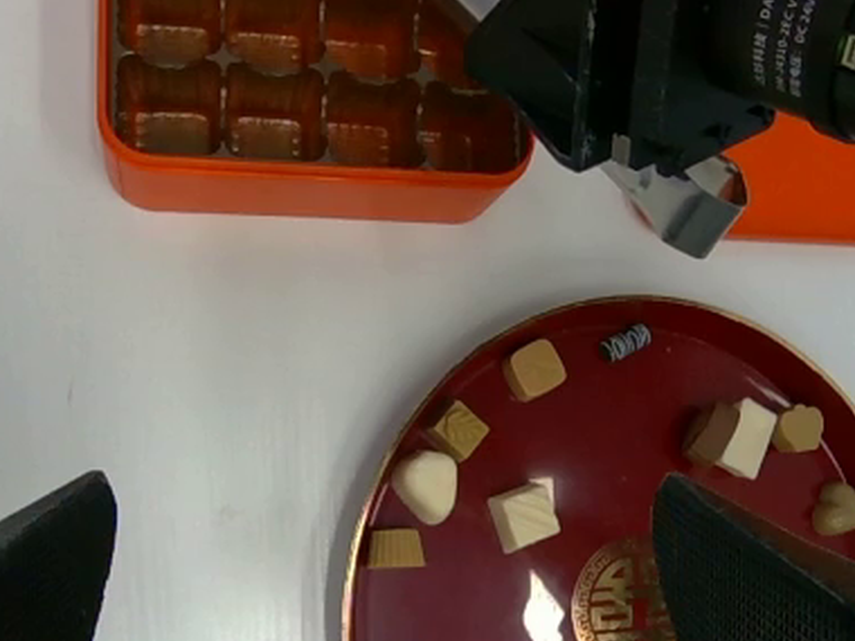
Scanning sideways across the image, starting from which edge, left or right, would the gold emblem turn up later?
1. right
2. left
2.
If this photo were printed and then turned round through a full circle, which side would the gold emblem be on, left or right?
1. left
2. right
2.
